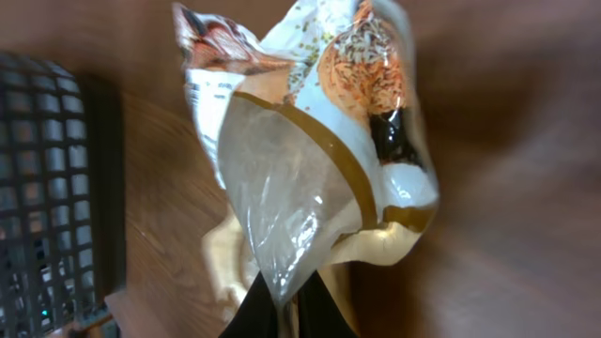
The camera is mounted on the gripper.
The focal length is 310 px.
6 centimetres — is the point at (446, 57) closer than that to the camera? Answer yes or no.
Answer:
no
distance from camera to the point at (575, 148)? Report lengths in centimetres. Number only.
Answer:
10.3
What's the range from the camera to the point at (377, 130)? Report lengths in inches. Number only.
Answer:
3.8
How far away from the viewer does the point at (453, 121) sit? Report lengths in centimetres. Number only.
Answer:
12.8
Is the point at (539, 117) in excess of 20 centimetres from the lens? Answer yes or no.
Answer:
no
